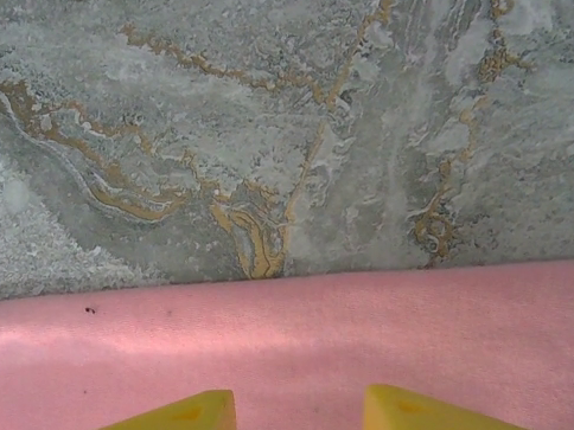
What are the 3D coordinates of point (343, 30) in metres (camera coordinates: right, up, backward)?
(0.016, 0.051, -0.129)

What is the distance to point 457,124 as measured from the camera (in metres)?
0.120

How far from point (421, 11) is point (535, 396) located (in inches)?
4.08

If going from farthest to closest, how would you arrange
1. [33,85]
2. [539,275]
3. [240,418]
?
[33,85], [240,418], [539,275]

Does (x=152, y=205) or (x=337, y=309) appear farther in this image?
(x=152, y=205)

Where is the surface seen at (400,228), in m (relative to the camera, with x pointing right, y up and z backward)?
(0.031, -0.004, -0.125)

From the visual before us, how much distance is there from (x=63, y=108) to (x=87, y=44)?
23mm

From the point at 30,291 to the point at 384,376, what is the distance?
4.94 inches

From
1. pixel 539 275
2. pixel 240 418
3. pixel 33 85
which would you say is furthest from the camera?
pixel 33 85

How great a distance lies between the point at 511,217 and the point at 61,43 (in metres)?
0.152

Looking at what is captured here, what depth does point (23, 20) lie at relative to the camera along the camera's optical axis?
0.164 meters

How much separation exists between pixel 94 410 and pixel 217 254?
0.069 metres

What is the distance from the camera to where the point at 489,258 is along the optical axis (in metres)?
0.119

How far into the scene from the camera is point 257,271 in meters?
0.138

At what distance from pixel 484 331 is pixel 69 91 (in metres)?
0.149

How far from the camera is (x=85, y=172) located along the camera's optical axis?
0.156m

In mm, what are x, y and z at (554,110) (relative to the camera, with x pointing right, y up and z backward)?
(66, 26, -113)

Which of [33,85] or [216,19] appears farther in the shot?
[33,85]

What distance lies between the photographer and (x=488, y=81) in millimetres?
118

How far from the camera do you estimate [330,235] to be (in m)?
0.131

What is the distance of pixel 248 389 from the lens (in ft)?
0.440

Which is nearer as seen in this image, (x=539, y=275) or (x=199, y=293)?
(x=539, y=275)

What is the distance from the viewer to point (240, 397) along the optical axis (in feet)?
0.442
